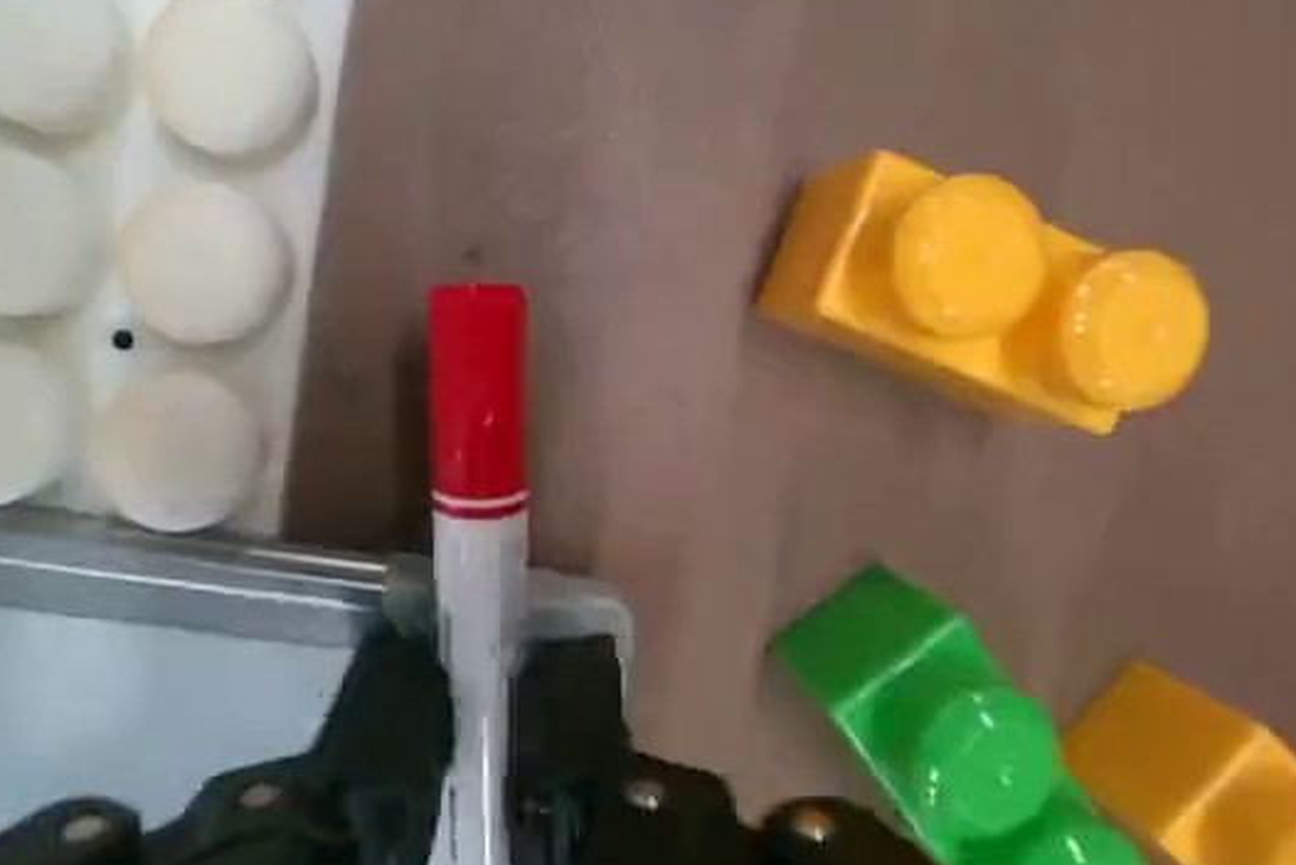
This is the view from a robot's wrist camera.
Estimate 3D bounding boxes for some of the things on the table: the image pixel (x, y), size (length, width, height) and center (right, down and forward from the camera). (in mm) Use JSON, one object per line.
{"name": "yellow toy block", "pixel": [959, 284], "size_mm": [61, 32, 55], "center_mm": [57, -25, 184]}

